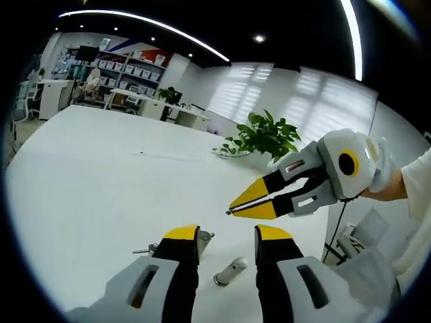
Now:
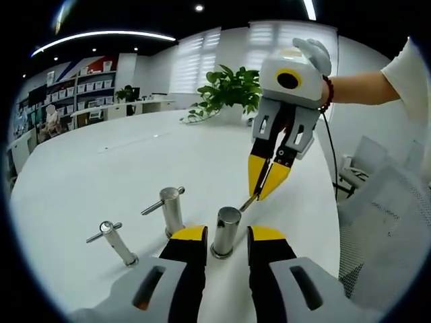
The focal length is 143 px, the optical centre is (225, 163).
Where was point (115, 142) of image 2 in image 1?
[150, 149]
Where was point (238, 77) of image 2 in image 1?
[277, 126]
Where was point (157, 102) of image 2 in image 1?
[194, 115]
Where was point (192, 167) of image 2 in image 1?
[215, 205]
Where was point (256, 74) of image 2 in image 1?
[294, 130]
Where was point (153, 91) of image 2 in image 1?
[193, 102]
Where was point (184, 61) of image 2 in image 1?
[230, 85]
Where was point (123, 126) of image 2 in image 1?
[161, 132]
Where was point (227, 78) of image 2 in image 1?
[267, 125]
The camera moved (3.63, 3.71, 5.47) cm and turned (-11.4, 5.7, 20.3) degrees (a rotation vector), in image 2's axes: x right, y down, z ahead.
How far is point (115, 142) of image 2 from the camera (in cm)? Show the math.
In image 1: (150, 149)
Lens distortion: too large to triangulate
Depth: about 36.3 cm
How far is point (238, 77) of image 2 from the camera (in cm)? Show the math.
In image 1: (277, 126)
Lens distortion: too large to triangulate
Depth: about 72.9 cm
